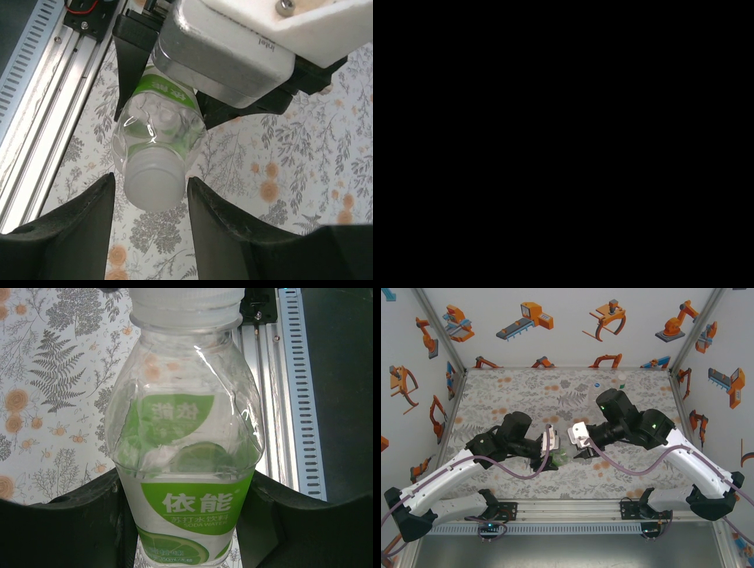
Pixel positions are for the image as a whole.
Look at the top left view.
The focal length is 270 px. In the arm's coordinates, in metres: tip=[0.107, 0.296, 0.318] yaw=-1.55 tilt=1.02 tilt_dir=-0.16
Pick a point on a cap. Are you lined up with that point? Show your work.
Cap: at (153, 179)
Going straight down, the gripper lands at: (151, 182)
Error right in the picture ≈ -0.003 m
Error up in the picture ≈ 0.001 m
Picture right, in the arm's axes = (cos(yaw), sin(yaw)) = (cos(-1.55), sin(-1.55)) = (0.021, -1.000)
Picture up, in the arm's axes = (-sin(yaw), cos(yaw)) = (1.000, 0.021)
Move = error right × picture right + error up × picture up = -0.003 × (0.021, -1.000) + 0.001 × (1.000, 0.021) = (0.001, 0.003) m
Target = tip + move = (0.107, 0.296) + (0.001, 0.003) = (0.108, 0.299) m
Length of the move = √(0.001² + 0.003²) = 0.003 m
Lined up (within 0.02 m)? 0.003 < 0.02, so yes
